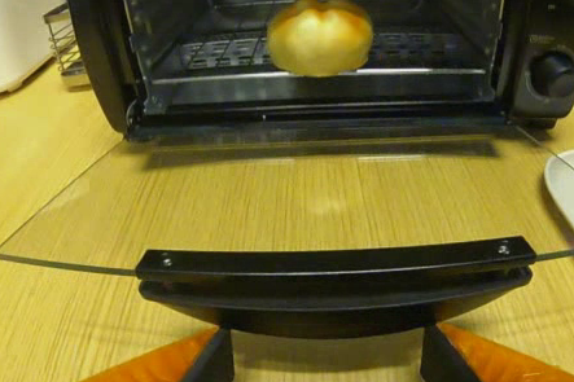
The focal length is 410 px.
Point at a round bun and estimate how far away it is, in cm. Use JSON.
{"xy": [318, 29], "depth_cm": 23.1}
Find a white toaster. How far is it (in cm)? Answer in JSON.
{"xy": [7, 9], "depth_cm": 33.5}
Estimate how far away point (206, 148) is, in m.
0.289
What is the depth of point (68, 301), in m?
0.181
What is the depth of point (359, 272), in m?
0.114
